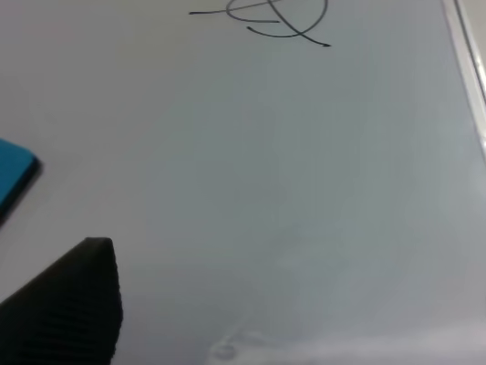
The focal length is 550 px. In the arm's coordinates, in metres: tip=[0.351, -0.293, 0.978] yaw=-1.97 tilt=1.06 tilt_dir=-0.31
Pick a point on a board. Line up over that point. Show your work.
Board: at (319, 201)
Where the gripper would land: below the image
Offset right in the image ~ -0.020 m
Offset up in the image ~ 0.171 m
Image right, in the arm's axes = (cos(yaw), sin(yaw)) = (cos(-1.97), sin(-1.97)) = (-0.389, -0.921)
Image up, in the arm's axes = (-sin(yaw), cos(yaw)) = (0.921, -0.389)
Move = offset right * image right + offset up * image up = -0.020 * (-0.389, -0.921) + 0.171 * (0.921, -0.389) = (0.165, -0.048) m
Target = tip + move = (0.351, -0.293) + (0.165, -0.048) = (0.516, -0.341) m
Distance to move = sqrt(0.165**2 + (-0.048)**2) = 0.172 m
Lined up before the move (within 0.02 m)? 0.172 >= 0.02, so no
